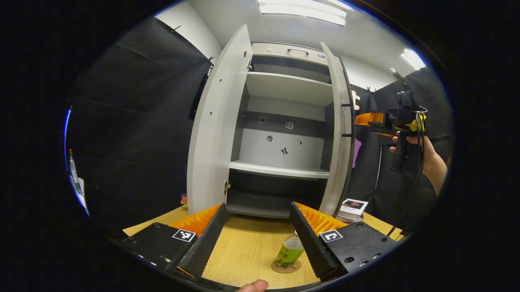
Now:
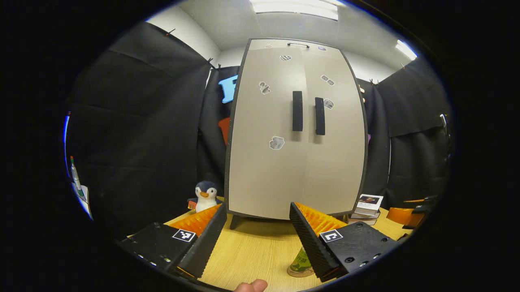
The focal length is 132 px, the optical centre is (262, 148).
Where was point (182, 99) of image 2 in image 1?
[180, 96]
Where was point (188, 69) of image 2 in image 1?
[188, 67]
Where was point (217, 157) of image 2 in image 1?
hidden
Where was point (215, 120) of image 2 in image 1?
hidden
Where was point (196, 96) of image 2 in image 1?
[194, 93]
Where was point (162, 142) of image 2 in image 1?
[159, 138]
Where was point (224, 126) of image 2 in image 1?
hidden
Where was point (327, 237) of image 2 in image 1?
on the gripper
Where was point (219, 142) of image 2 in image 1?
hidden
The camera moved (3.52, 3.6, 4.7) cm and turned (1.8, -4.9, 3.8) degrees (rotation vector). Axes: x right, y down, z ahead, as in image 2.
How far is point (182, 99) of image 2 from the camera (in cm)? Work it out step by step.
Same point in image 1: (180, 96)
Lens distortion: too large to triangulate
Depth ≈ 81.8 cm
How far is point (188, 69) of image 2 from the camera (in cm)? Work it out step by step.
Same point in image 1: (188, 67)
Lens distortion: too large to triangulate
Depth ≈ 76.6 cm
